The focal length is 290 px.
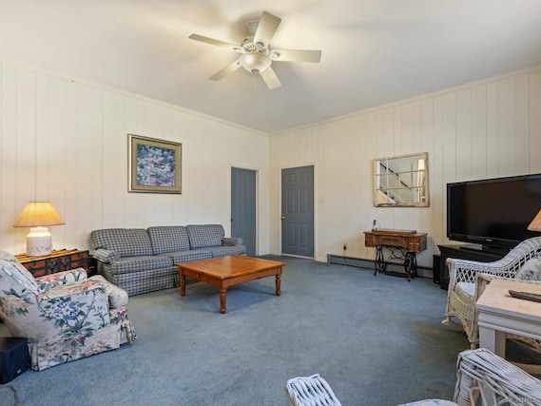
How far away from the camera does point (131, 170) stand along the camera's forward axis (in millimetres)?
4456

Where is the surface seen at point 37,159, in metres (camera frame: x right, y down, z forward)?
(-2.92, -0.55, 3.62)

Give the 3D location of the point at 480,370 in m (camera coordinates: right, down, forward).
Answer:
(0.78, 0.62, 1.05)

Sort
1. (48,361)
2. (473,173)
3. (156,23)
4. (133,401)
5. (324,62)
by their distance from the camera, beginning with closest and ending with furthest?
(133,401) < (48,361) < (156,23) < (324,62) < (473,173)

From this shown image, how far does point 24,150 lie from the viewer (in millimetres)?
3520

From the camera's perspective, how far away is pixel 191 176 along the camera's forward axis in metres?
5.25

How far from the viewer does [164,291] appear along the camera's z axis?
3.77 metres

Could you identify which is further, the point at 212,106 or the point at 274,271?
the point at 212,106

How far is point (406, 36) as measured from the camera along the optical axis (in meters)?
2.86

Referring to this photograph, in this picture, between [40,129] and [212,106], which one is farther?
[212,106]

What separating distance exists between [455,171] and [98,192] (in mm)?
5248

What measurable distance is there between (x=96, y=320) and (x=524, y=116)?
524 centimetres

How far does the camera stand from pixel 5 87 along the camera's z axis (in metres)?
3.38

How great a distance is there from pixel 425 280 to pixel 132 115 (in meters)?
5.14

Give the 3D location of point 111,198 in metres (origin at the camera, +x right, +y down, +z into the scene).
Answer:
(-2.35, -0.07, 4.26)

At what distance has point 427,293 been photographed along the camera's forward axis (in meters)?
3.66

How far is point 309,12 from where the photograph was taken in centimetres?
252

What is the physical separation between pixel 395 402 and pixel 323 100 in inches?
162

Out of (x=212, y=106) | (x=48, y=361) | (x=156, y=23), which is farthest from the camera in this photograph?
(x=212, y=106)

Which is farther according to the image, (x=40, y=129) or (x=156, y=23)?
(x=40, y=129)

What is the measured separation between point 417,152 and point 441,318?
2721 mm

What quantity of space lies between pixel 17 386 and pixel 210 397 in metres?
1.22

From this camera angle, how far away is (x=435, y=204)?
4.42m
